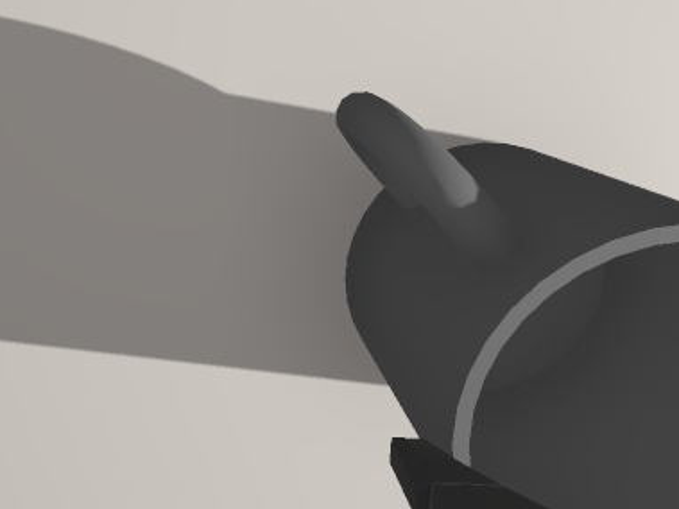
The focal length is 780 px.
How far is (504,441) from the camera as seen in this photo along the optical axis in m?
0.219

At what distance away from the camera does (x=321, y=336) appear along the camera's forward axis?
0.237 m

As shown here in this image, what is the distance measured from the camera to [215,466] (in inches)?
9.56

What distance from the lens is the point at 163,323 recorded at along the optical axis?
22.6cm

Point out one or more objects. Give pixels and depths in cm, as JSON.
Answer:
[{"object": "mug", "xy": [627, 361], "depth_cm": 22.7}]

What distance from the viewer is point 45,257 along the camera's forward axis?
0.213 metres

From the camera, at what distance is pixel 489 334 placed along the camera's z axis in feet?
0.467

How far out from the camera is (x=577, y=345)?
247mm

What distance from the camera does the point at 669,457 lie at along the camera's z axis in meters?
0.198
